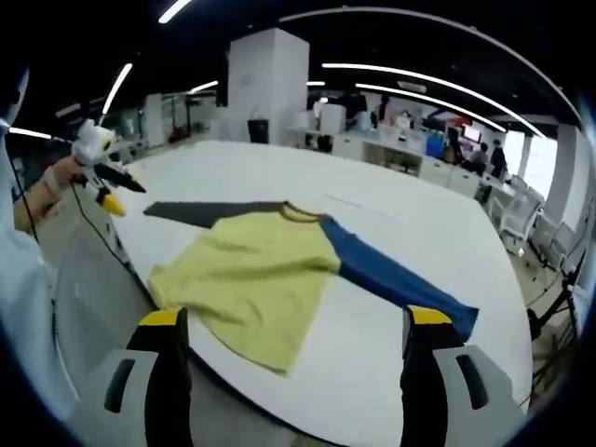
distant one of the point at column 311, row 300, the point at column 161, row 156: The point at column 161, row 156.
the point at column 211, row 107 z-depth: 5.44 metres.
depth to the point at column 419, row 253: 0.40 metres.
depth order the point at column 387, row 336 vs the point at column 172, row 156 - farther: The point at column 172, row 156.
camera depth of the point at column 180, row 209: 0.54 metres.
